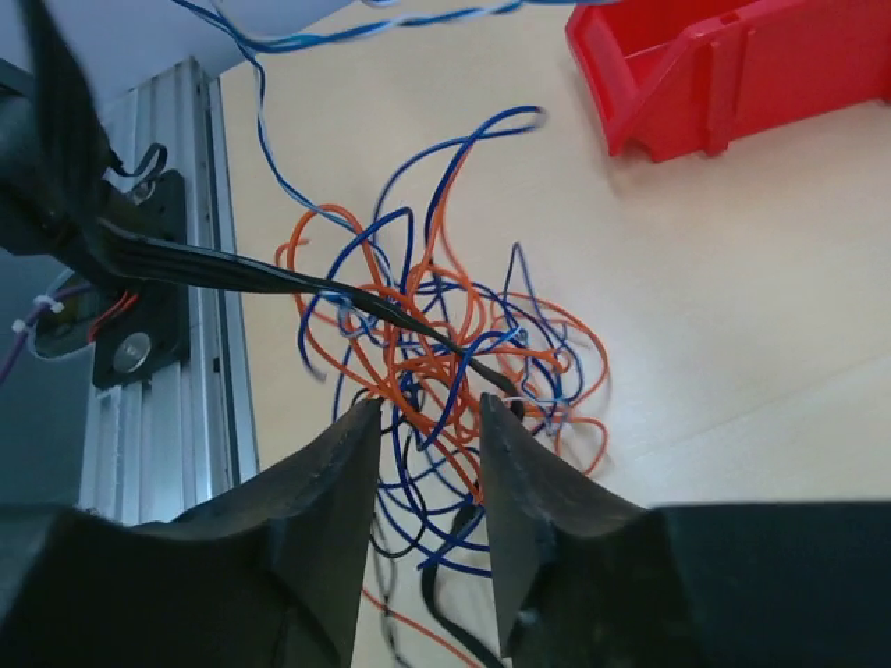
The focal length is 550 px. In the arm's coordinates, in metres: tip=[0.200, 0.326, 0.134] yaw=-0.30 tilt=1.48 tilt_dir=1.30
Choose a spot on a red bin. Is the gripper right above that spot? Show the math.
Red bin: at (685, 75)
Spot straight below the gripper: (514, 522)
Offset right in the image ≈ 0.109 m
Offset up in the image ≈ 0.173 m
Image right, in the arm's axes = (cos(yaw), sin(yaw)) = (cos(-0.30), sin(-0.30)) = (0.955, -0.296)
Image up, in the arm's axes = (-sin(yaw), cos(yaw)) = (0.296, 0.955)
Move = offset right × image right + offset up × image up = 0.109 × (0.955, -0.296) + 0.173 × (0.296, 0.955) = (0.155, 0.133) m
Goal = tip + move = (0.200, 0.326) + (0.155, 0.133) = (0.355, 0.459) m
Length of the move = √(0.155² + 0.133²) = 0.204 m
Lined up (within 0.02 m)? 0.204 ≥ 0.02, so no
